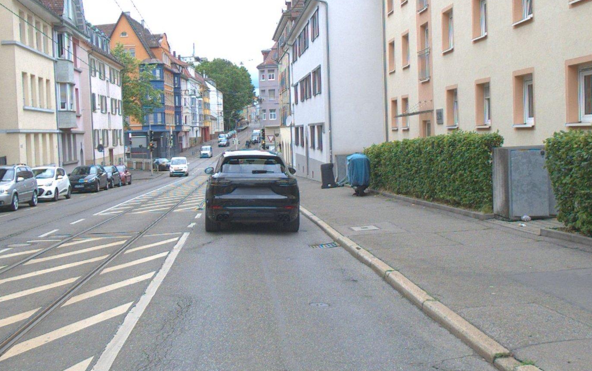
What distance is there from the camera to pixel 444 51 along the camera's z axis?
992 inches

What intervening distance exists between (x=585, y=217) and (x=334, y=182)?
21.4 meters

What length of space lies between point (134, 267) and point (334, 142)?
26.0 m

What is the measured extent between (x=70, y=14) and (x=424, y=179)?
4015 centimetres

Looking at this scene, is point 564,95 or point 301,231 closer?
point 301,231

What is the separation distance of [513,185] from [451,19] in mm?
13308

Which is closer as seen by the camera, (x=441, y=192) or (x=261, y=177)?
(x=261, y=177)

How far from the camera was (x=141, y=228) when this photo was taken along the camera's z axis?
16234 millimetres

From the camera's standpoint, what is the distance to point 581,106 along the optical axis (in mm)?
16166

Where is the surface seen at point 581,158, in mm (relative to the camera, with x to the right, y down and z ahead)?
(3923, -361, 9822)

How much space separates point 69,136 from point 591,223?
147 feet

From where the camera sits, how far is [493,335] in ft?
18.8

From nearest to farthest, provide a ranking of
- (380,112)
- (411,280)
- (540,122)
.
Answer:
(411,280) < (540,122) < (380,112)

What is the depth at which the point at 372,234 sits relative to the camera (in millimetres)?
12980

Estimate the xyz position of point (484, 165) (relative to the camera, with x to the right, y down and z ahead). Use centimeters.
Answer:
(374, -39, 1405)

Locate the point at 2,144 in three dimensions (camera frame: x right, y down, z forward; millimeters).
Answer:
(-15976, -2096, 37327)

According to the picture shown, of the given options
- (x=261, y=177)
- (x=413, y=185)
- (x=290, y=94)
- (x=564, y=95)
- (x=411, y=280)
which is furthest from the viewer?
(x=290, y=94)

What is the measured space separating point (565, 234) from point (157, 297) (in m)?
6.22

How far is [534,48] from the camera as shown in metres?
17.8

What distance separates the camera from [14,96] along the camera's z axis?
37201 millimetres

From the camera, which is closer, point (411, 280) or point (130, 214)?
point (411, 280)

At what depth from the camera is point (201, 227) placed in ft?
50.4

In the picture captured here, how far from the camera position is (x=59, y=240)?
46.9 feet
